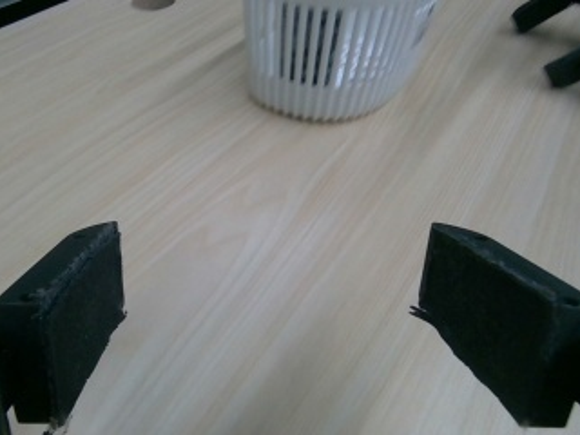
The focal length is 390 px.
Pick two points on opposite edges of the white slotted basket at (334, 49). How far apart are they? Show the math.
True span: about 12.2 cm
Edge pixels: (249, 60), (417, 60)
Apparent span = 417 - 249 = 168 px
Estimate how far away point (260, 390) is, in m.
0.17
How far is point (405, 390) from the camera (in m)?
0.17
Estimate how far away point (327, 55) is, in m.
0.24
